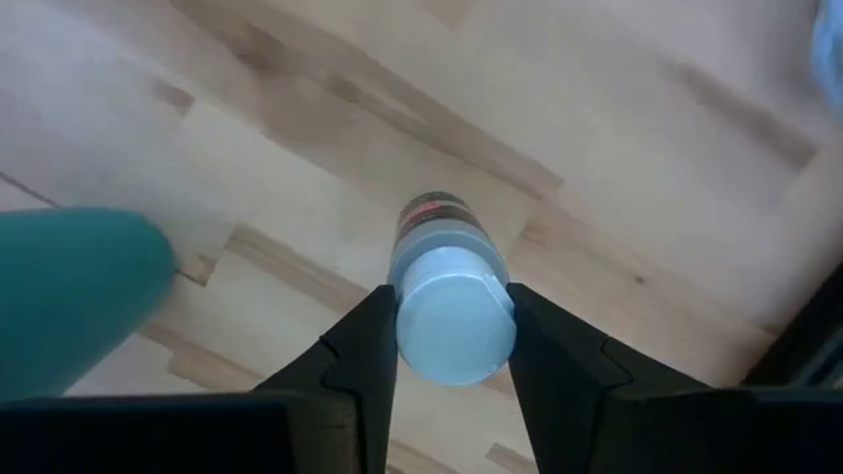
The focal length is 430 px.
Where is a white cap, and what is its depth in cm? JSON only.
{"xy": [455, 331], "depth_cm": 9.1}
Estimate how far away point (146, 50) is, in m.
0.204
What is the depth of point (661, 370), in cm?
6.3
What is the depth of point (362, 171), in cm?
21.3
